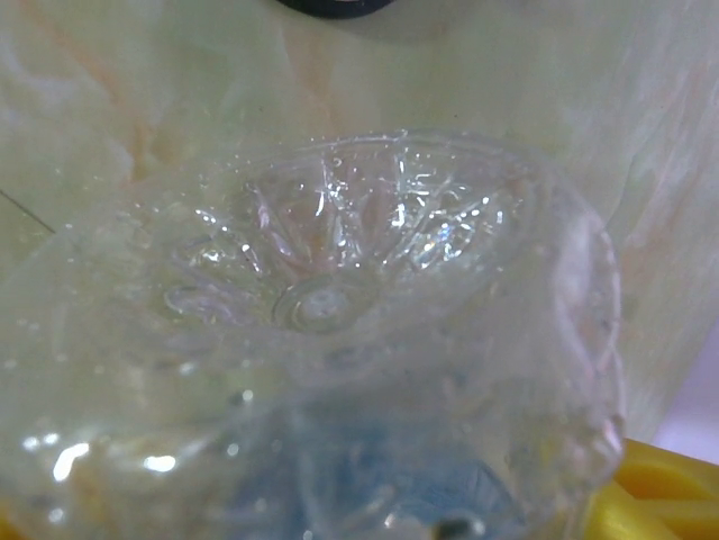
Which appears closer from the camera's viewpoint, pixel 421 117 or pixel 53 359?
pixel 53 359

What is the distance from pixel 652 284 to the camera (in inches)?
8.23

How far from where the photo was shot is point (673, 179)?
0.573ft

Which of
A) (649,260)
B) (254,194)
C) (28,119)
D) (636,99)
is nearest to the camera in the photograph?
(28,119)

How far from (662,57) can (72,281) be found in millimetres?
166

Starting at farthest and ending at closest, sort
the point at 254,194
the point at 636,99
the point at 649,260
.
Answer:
1. the point at 649,260
2. the point at 636,99
3. the point at 254,194

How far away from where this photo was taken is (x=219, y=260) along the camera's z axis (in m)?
0.075

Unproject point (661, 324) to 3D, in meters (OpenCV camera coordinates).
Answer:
(0.169, 0.031, 0.245)

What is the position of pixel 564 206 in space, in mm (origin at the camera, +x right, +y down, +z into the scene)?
(63, -19, 134)

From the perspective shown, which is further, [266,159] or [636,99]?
[636,99]

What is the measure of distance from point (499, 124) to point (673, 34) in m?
0.077

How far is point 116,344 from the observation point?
0.228 feet

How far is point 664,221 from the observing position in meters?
0.187

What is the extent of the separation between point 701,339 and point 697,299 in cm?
7.3

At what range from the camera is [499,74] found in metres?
0.097

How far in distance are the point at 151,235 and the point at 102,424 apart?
0.031 m

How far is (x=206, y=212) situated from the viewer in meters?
0.071

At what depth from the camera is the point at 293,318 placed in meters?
0.086

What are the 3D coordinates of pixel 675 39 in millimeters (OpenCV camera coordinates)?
(97, -70, 134)

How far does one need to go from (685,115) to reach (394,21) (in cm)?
13.9

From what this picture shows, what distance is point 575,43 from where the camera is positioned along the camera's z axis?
108 millimetres

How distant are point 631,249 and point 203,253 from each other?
0.173 m
